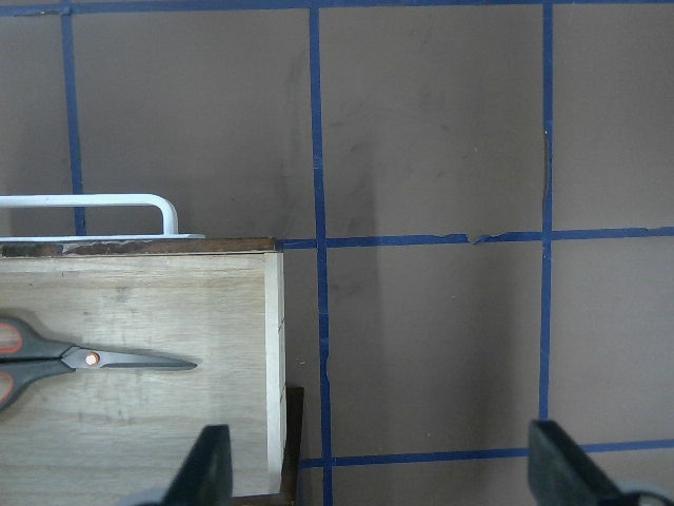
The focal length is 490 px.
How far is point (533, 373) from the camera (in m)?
0.53
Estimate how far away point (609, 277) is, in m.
0.53
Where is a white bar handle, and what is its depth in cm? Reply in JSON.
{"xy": [38, 202], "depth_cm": 37.3}
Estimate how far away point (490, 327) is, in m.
0.53
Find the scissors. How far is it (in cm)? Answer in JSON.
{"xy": [32, 357], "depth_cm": 38.0}
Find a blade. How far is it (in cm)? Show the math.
Position in the image: (80, 357)
Opposite edges: (62, 356), (188, 369)
Span in pixels = sqrt((188 - 62)**2 + (369 - 356)**2) = 127 px
Physical span ~ 9.8 cm
Depth = focal length * physical span / span in pixels = 490 * 9.8 / 127 = 37.8 cm
